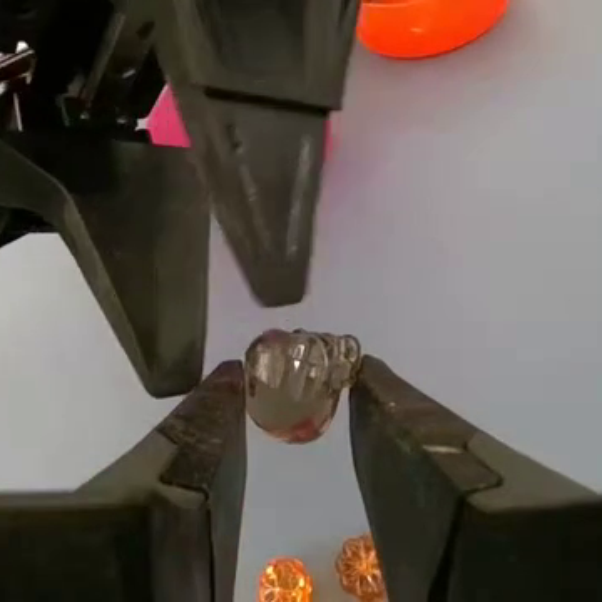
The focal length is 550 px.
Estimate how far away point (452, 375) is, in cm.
23.3
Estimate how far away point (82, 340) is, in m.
0.327
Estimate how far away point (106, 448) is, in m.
0.279
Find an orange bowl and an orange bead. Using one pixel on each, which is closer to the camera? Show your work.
Orange bowl: pixel (407, 27), depth ~ 32.8 cm
Orange bead: pixel (285, 576), depth ~ 20.6 cm
Depths: 20.6 < 32.8
Closer: orange bead
